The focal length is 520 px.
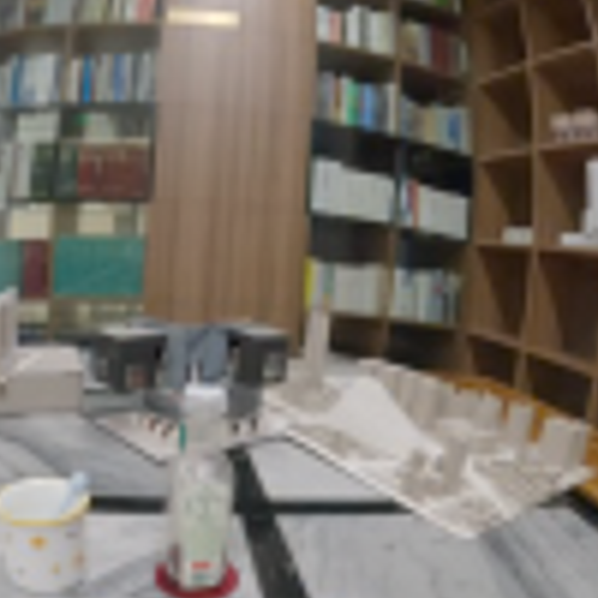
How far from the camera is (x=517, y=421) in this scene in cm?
110.3

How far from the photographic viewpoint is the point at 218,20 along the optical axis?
7.872ft

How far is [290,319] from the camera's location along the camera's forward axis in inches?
100.54

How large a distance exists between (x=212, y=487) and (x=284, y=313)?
210.1 cm

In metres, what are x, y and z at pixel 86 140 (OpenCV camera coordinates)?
(-1.038, -0.879, 2.489)

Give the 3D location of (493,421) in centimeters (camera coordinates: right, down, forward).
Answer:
(44.0, 24.6, 109.0)

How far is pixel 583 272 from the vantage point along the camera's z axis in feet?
7.809

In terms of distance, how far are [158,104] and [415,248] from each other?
5.406 ft

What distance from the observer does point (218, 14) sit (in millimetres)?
2397

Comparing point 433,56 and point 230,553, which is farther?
point 433,56

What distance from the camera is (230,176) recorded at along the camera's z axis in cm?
245.9

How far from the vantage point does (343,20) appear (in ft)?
8.397

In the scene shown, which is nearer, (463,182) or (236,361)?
(236,361)

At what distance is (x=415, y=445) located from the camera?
3.055 ft

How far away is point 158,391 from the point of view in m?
0.915

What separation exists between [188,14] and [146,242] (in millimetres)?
1242

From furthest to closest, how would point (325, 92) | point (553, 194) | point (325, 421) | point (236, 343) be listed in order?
point (325, 92)
point (553, 194)
point (325, 421)
point (236, 343)

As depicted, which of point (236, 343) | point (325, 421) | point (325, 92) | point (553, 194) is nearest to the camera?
point (236, 343)

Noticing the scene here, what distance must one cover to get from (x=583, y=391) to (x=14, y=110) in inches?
121.44

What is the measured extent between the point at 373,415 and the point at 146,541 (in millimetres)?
580

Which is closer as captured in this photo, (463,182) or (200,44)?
(200,44)

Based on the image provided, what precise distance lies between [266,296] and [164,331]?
1613mm

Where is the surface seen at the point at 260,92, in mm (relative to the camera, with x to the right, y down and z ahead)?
(-147, -1044, 2469)
